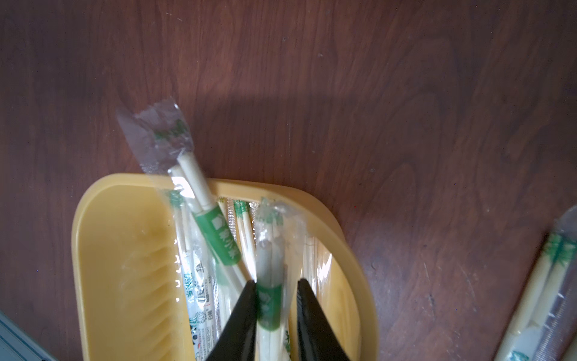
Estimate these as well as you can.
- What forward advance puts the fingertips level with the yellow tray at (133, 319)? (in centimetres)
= 2.4
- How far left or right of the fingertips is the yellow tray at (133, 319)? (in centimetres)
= left 10.7
